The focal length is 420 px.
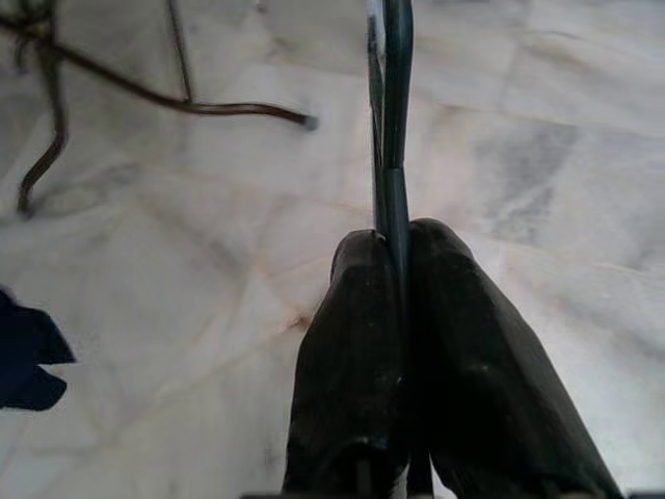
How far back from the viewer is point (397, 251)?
0.257 ft

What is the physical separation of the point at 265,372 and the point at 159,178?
0.451 m

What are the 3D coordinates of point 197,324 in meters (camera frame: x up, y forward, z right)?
(-0.140, 0.750, -0.243)

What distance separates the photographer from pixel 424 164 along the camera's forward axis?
2.547 ft

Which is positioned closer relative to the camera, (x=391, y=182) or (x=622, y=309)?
(x=391, y=182)

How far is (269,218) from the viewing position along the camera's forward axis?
78.6 centimetres

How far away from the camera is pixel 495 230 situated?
2.317 ft

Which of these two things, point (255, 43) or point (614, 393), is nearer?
point (614, 393)

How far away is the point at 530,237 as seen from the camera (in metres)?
0.693

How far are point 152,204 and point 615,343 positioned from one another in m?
0.841

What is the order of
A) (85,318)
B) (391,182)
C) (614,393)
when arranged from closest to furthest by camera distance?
(391,182) → (614,393) → (85,318)

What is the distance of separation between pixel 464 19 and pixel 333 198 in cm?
47.9

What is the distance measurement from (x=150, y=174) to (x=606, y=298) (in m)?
0.854

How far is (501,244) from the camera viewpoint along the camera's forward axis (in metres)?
0.695

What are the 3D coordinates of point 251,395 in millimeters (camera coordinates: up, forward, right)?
(-241, 679, -132)

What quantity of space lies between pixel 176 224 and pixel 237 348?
27.8 cm

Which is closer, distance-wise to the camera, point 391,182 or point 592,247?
point 391,182

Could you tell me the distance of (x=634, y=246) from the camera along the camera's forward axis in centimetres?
66.5

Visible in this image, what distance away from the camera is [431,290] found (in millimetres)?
68

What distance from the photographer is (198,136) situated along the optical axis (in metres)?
0.863

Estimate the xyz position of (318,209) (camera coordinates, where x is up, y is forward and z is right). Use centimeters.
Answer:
(6.9, 77.7, -2.8)

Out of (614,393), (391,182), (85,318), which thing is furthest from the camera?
(85,318)
